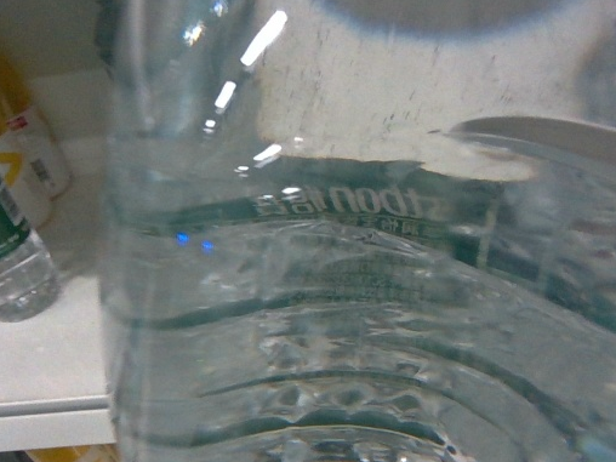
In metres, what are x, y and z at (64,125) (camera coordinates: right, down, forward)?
(-0.282, -0.122, 0.571)

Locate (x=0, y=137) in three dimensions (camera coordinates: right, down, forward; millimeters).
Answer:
(-291, -88, 466)

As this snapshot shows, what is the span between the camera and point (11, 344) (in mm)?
381

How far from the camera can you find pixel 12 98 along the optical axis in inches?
19.99

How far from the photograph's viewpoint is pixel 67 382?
13.45 inches

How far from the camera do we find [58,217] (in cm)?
53.0

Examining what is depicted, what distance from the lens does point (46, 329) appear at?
0.39 m

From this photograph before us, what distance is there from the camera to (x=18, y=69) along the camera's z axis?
0.53 m

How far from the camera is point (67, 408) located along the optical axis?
1.085ft

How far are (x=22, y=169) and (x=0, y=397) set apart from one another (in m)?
0.25

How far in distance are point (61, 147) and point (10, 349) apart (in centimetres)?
28.9

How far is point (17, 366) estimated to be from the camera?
0.36 meters

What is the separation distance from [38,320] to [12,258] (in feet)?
0.20

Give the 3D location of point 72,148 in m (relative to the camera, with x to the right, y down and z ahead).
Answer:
(-0.282, -0.098, 0.587)

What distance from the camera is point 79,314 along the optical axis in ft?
1.31

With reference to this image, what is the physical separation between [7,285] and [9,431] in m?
0.11

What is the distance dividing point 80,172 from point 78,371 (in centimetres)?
32.9
